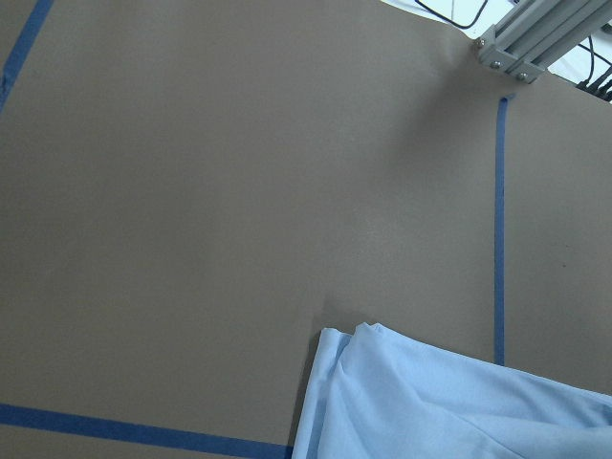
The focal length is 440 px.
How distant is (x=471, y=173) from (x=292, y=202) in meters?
0.178

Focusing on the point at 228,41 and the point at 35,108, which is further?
the point at 228,41

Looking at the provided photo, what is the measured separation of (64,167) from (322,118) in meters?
0.196

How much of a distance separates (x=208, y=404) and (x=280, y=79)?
252 mm

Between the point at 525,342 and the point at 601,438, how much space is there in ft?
0.332

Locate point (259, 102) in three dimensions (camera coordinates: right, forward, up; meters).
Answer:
(-0.037, 0.353, 0.103)

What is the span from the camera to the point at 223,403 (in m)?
0.282

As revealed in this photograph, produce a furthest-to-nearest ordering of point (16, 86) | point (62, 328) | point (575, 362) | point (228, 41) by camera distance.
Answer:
point (575, 362)
point (228, 41)
point (16, 86)
point (62, 328)

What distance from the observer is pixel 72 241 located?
0.917 ft

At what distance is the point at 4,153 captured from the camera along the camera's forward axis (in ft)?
0.922

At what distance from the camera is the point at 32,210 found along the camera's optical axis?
0.909ft

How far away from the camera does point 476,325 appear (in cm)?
36.1

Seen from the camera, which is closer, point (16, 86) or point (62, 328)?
point (62, 328)

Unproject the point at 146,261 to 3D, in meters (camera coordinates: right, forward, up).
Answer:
(-0.104, 0.291, -0.019)

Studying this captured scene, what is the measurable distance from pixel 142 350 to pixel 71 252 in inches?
2.98

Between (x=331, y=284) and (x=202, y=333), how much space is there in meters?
0.099

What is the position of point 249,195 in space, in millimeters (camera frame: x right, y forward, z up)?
(-42, 328, 27)

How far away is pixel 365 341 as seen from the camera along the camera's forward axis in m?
0.321

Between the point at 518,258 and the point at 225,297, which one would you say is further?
the point at 518,258

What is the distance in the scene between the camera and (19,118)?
29.0 centimetres

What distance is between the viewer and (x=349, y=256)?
0.341 metres

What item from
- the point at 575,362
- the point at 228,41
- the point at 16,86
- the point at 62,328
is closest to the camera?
the point at 62,328

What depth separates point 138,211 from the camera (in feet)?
0.978
